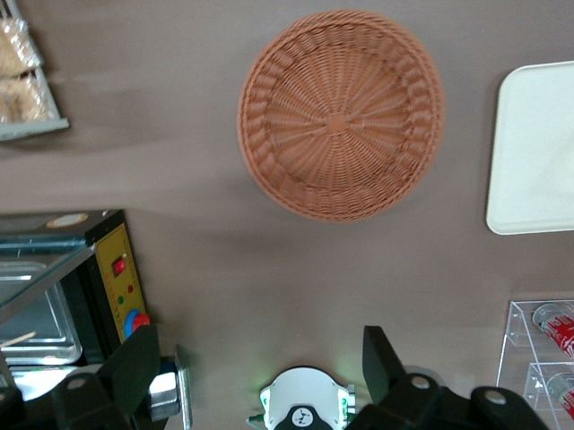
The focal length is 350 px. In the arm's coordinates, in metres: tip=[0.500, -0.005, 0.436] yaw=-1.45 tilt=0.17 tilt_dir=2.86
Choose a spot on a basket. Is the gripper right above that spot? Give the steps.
Basket: at (342, 114)
Spot straight below the gripper: (297, 168)
Error right in the picture ≈ 0.068 m
Error up in the picture ≈ 0.083 m
Picture right, in the arm's axes = (cos(yaw), sin(yaw)) = (cos(-1.45), sin(-1.45)) = (0.121, -0.993)
Picture up, in the arm's axes = (-sin(yaw), cos(yaw)) = (0.993, 0.121)
Move = error right · picture right + error up · picture up = 0.068 · (0.121, -0.993) + 0.083 · (0.993, 0.121) = (0.091, -0.057) m
New position = tip + move = (0.500, -0.005) + (0.091, -0.057) = (0.591, -0.062) m
Distance to move = √(0.091² + (-0.057)²) = 0.107 m
Lined up (within 0.02 m)? 0.107 ≥ 0.02, so no
